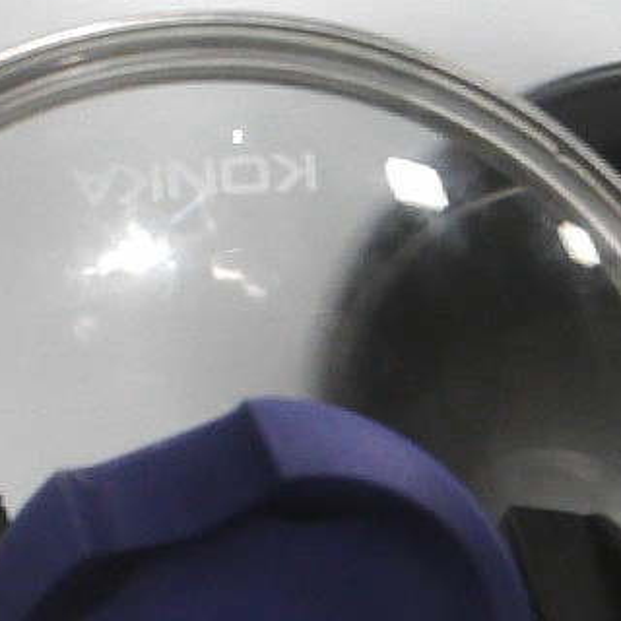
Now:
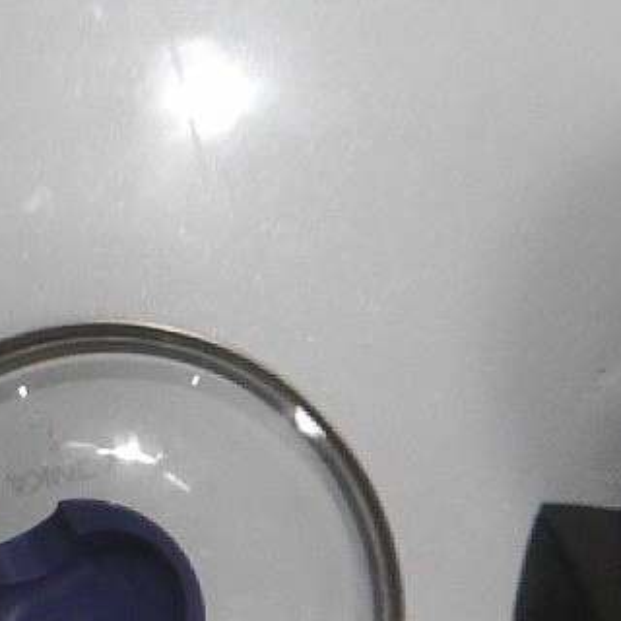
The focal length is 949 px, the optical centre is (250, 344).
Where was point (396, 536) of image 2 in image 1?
hidden
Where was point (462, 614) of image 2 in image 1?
hidden
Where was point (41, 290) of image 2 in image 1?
out of view
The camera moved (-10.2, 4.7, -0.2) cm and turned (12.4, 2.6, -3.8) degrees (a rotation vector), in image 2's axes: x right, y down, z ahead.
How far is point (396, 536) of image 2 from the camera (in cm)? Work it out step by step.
Same point in image 1: hidden, so can't triangulate
Depth by eye ≈ 28.7 cm
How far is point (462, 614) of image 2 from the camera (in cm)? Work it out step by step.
Same point in image 1: hidden, so can't triangulate
Depth by eye ≈ 28.1 cm
